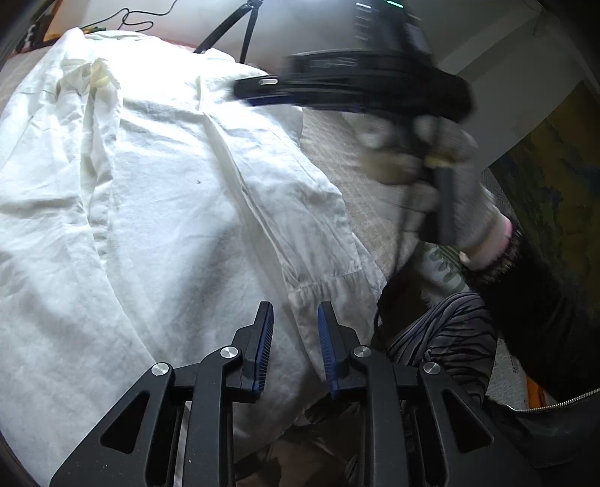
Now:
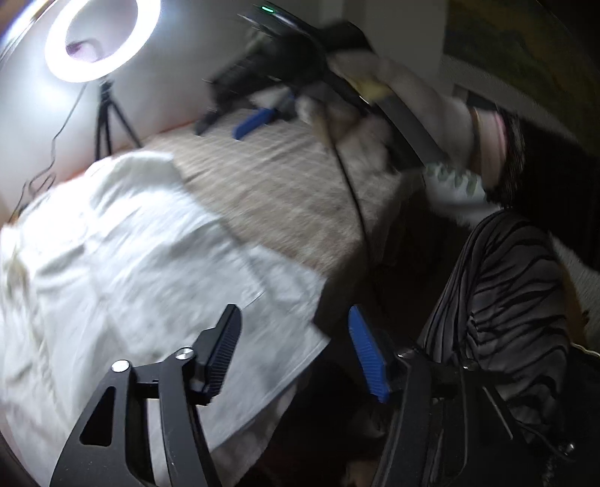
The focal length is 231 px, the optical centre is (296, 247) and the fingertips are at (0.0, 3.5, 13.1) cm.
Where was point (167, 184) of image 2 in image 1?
[286, 127]
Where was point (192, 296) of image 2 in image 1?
[325, 243]
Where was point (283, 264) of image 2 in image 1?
[368, 256]
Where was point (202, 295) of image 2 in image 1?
[330, 247]
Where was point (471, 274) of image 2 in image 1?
[439, 322]
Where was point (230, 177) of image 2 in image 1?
[326, 159]
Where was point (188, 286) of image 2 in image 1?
[323, 233]
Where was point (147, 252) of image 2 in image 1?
[289, 180]
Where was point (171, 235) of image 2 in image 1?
[311, 181]
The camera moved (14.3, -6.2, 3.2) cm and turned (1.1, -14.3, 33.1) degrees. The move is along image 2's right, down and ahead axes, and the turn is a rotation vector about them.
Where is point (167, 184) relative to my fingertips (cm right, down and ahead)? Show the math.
In image 1: (286, 127)
Lens distortion: too large to triangulate
Depth by eye ≈ 26.7 cm
Right of the camera ≈ -17.3 cm
Down from the camera ≈ -8.4 cm
Offset = (right, down, depth) - fingertips = (-17.3, -8.4, 26.7) - (0.0, 3.5, 13.1) = (-17.3, -11.9, 13.6) cm
Between the fingers? no
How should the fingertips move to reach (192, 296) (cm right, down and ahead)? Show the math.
In image 1: (325, 243)
Lens distortion: small
With the camera's turn undone = (325, 243) rotated by (-1.1, 14.3, -33.1) degrees = (377, 214)
Parallax in x = 377 - 192 = 185 px
Pixels from centre = 377 - 296 = 81 px
Depth = (focal length · move right - pixels from centre · move ahead) / parallax = (231 · 14.3 - 81 · 3.2) / 185 = (3303.3 - 259.2) / 185 = 3044.1 / 185 = 16.5 cm
Right of the camera ≈ -8.1 cm
Down from the camera ≈ 3.8 cm
Offset = (right, down, depth) - fingertips = (-8.1, 3.8, 16.5) - (0.0, 3.5, 13.1) = (-8.1, 0.3, 3.4) cm
Between the fingers? no
